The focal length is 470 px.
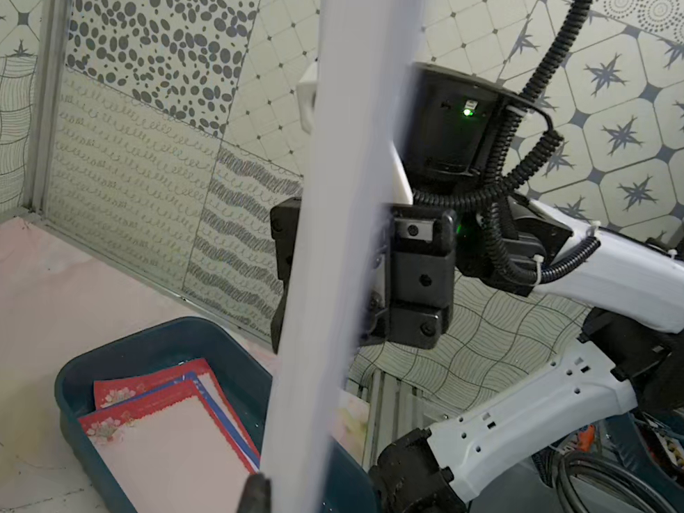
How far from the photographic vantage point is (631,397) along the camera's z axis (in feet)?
1.584

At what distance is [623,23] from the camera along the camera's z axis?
2.052 feet

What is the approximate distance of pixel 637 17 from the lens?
24.45 inches

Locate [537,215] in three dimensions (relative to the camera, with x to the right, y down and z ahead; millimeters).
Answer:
(138, -29, 366)

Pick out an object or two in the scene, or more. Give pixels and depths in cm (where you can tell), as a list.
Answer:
- dark teal storage box (77, 400)
- red-bordered sheet (171, 464): 53.7 cm

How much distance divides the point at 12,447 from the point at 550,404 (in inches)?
21.96

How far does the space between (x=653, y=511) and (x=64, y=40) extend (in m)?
1.209

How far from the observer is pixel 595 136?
0.681m

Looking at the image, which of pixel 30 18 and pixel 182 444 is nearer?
pixel 182 444

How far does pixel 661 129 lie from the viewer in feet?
2.195

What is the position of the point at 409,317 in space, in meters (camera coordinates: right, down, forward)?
(0.033, 0.029, 0.256)

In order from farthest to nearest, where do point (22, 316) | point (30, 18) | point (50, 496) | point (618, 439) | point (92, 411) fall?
point (618, 439) > point (30, 18) > point (22, 316) > point (92, 411) > point (50, 496)

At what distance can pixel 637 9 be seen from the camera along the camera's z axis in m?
0.618

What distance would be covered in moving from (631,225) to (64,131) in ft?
3.062

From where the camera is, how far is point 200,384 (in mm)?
643

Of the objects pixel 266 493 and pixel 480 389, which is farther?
pixel 480 389

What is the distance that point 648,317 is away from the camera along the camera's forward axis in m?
0.447

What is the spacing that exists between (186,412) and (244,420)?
0.081 m
